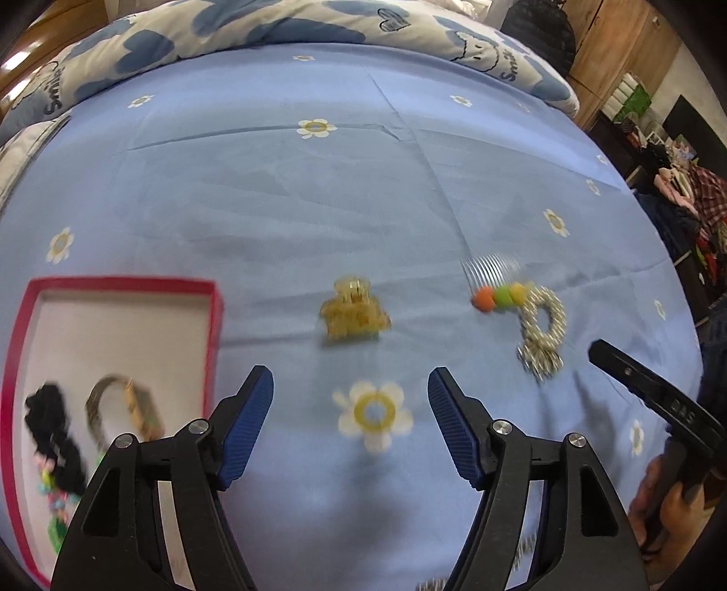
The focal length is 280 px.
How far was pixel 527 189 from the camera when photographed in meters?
0.31

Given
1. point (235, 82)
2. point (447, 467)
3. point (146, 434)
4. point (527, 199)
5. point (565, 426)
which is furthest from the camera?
point (235, 82)

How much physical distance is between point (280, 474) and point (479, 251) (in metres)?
0.24

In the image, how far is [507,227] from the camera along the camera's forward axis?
260 mm

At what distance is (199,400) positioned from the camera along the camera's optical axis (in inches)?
5.74

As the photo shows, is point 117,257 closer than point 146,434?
No

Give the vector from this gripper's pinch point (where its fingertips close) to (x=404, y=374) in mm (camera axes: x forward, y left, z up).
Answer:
(45, -35, -14)

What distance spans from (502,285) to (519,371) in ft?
0.25

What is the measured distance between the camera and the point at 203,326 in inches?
6.63

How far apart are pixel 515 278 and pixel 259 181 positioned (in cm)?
25.2

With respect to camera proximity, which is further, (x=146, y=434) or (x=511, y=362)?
(x=511, y=362)

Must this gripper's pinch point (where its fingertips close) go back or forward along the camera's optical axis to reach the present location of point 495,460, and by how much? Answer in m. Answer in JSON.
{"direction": "back", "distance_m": 0.067}

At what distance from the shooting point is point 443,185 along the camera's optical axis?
0.878ft

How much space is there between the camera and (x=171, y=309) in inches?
6.60

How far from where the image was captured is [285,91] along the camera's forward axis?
0.32 metres

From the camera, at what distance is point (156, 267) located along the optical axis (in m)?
0.18

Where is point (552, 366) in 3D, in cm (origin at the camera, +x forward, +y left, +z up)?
(19.3, -17.5, -5.8)

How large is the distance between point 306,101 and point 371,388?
0.36 meters

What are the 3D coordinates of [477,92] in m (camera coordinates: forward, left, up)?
(0.472, -0.295, 0.480)

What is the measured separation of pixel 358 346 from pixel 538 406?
155 millimetres

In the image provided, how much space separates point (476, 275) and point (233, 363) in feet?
0.66

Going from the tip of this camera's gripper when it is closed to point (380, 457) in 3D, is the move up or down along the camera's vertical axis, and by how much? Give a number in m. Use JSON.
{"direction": "down", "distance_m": 0.059}

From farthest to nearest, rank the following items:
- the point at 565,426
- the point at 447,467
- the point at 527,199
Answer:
the point at 527,199 > the point at 565,426 > the point at 447,467

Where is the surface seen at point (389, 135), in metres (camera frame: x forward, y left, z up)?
(0.295, -0.047, 0.198)

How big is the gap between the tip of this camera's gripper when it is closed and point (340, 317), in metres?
0.05

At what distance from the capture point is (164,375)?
14.7 cm
